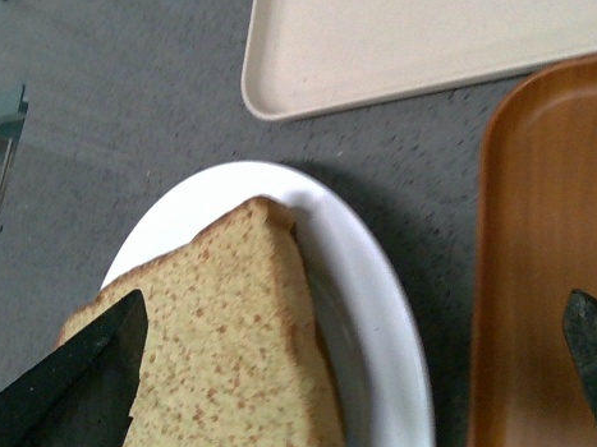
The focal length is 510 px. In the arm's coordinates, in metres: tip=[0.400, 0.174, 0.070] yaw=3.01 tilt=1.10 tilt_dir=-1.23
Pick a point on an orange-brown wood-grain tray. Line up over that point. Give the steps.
Orange-brown wood-grain tray: pixel (596, 166)
Where the gripper would land: (524, 344)
Offset right in the picture ≈ 0.033 m
Offset up in the picture ≈ 0.056 m
Picture right, in the arm's axes = (cos(yaw), sin(yaw)) = (cos(3.01), sin(3.01)) = (-0.991, 0.131)
Picture up, in the arm's axes = (-sin(yaw), cos(yaw)) = (-0.131, -0.991)
Move = offset right × picture right + offset up × picture up = 0.033 × (-0.991, 0.131) + 0.056 × (-0.131, -0.991) = (-0.040, -0.051) m
Goal = tip + move = (0.400, 0.174) + (-0.040, -0.051) = (0.360, 0.123) m
Distance to move = √((-0.040)² + (-0.051)²) = 0.065 m
Already lined up (within 0.02 m)? 0.065 ≥ 0.02, so no
